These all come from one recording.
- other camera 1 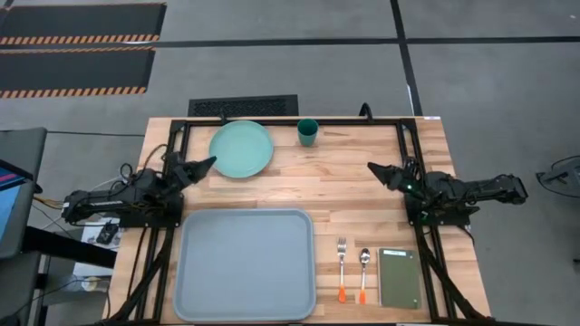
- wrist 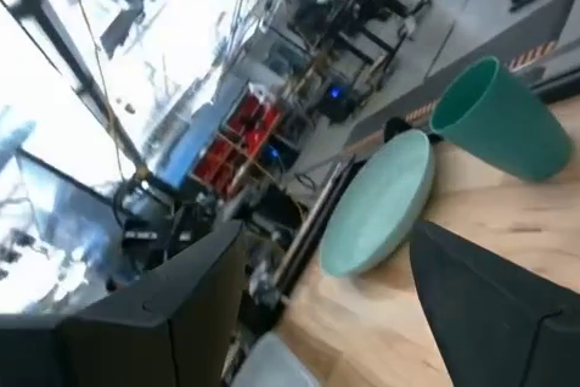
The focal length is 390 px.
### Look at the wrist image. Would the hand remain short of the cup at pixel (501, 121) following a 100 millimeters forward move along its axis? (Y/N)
Y.

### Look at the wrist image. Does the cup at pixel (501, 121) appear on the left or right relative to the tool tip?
With respect to the fingers, the cup at pixel (501, 121) is located on the right.

